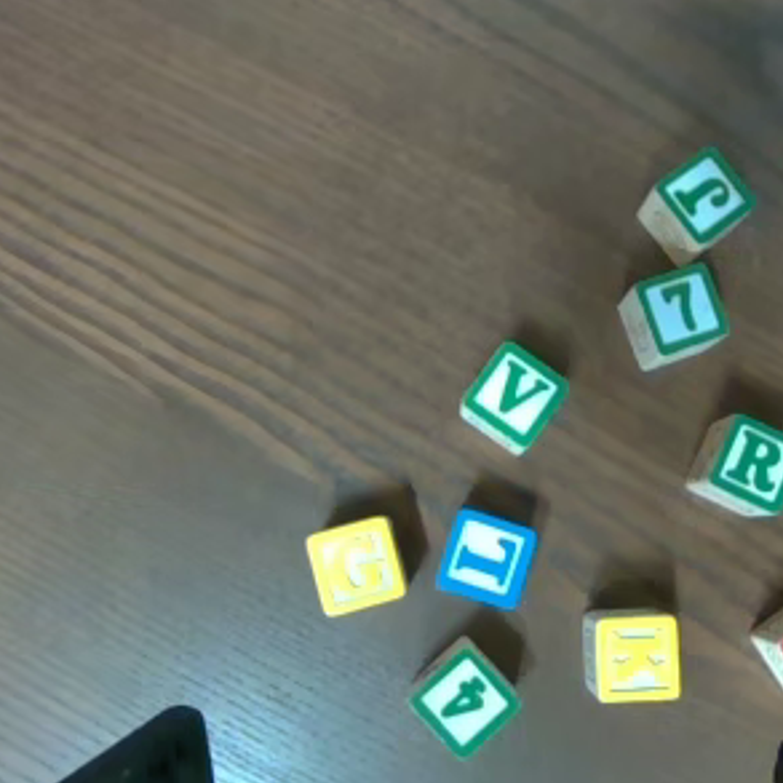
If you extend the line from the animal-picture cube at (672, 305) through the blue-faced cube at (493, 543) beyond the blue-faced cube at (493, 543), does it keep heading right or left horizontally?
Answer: left
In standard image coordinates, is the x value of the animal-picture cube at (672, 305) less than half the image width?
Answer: no
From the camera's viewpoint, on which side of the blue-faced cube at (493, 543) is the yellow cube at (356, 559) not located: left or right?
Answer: right
